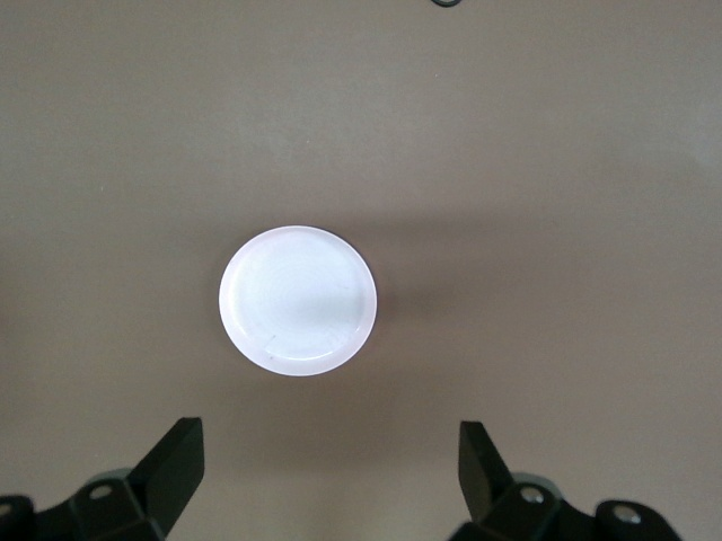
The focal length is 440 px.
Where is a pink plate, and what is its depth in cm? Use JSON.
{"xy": [297, 301], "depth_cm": 53.2}
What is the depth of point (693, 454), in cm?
59.1
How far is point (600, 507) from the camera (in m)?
0.100
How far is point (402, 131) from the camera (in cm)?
49.7
